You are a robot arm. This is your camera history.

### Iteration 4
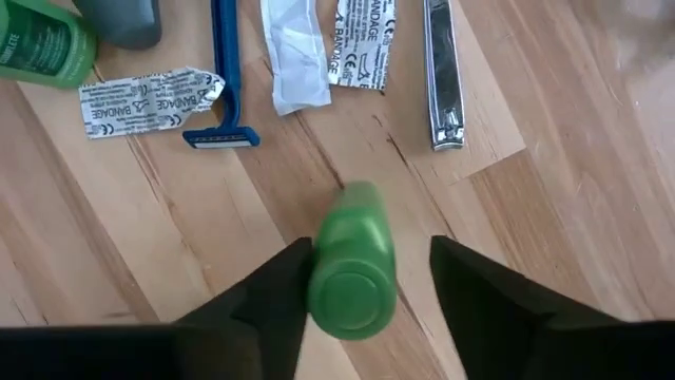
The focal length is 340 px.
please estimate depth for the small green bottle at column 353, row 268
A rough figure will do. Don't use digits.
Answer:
Eight centimetres
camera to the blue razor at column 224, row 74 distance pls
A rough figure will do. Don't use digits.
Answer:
Seventeen centimetres

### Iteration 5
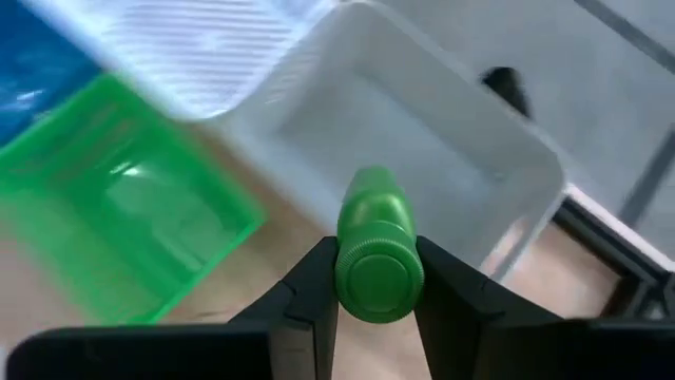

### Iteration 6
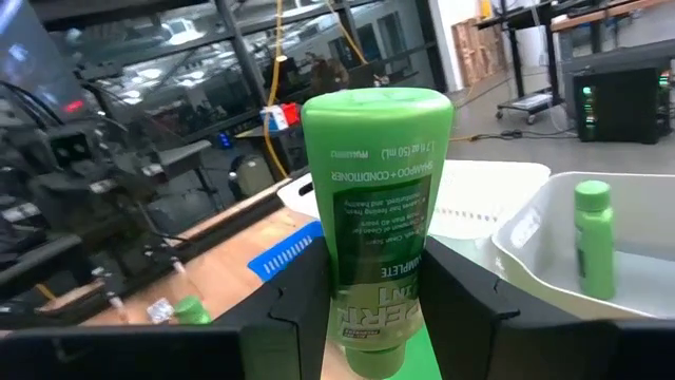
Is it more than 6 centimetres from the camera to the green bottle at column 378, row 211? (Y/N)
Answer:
Y
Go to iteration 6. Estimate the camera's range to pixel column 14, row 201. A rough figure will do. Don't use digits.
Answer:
Thirty-seven centimetres
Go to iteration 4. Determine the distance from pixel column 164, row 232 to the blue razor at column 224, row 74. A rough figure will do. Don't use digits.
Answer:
Nine centimetres

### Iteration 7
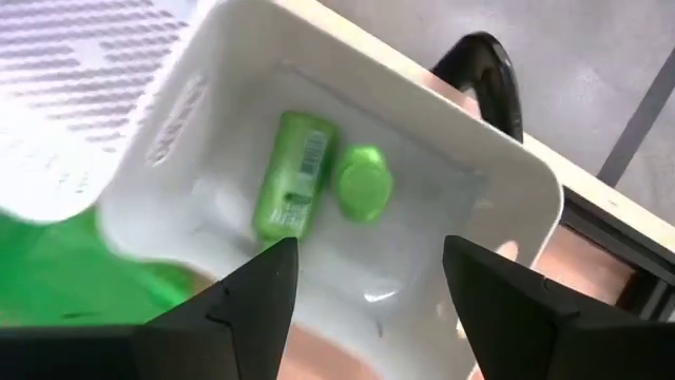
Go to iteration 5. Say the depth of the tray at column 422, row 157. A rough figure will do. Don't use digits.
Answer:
Thirty centimetres
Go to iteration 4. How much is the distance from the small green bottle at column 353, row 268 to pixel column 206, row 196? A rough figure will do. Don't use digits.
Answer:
Thirteen centimetres
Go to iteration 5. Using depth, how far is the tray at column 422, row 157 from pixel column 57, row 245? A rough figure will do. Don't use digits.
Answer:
Twenty-nine centimetres
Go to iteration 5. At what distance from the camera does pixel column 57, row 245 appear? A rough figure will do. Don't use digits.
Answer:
Twenty-five centimetres
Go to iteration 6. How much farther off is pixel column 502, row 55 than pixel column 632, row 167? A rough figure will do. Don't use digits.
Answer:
Two hundred ninety-three centimetres
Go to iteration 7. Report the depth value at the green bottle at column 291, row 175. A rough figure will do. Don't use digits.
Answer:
Twenty-two centimetres
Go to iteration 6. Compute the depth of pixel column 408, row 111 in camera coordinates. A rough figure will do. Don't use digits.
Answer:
Eight centimetres
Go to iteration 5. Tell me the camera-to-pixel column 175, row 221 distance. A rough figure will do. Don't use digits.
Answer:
Twenty-seven centimetres
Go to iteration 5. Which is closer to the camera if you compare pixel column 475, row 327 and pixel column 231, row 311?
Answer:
Pixel column 475, row 327
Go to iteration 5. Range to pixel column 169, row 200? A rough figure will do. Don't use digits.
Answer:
Twenty-seven centimetres
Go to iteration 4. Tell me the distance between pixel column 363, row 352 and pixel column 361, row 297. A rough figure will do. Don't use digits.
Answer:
Twelve centimetres
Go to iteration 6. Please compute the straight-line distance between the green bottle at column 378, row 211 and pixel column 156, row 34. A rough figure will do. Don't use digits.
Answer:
Three hundred eighty centimetres
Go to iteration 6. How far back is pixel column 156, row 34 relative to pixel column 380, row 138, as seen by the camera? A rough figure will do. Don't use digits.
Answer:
Three hundred five centimetres
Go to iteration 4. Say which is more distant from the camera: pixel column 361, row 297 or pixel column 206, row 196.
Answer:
Pixel column 206, row 196
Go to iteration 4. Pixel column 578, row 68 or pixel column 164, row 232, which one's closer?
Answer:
Pixel column 578, row 68
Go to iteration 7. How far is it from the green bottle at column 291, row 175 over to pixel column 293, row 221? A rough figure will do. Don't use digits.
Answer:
Three centimetres
